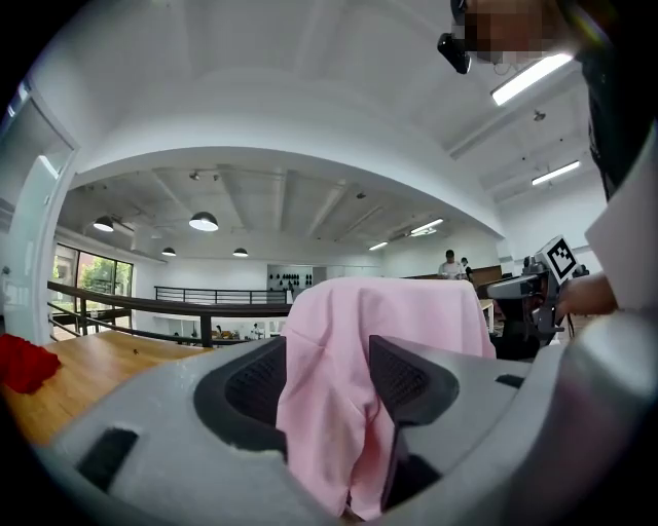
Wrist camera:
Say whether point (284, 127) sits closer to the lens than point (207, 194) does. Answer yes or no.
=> Yes
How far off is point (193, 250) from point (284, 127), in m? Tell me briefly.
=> Roughly 6.36 metres.
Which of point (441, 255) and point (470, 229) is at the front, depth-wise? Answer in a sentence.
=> It looks like point (470, 229) is nearer.
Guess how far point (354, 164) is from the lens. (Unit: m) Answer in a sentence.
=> Point (354, 164) sits about 1.32 metres away.
